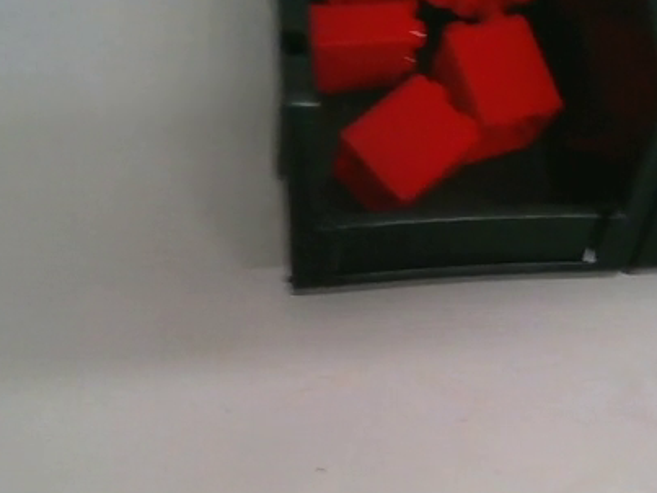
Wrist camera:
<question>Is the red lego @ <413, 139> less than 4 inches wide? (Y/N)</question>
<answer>Y</answer>
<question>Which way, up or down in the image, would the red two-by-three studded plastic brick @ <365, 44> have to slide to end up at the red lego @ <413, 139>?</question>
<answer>Down</answer>
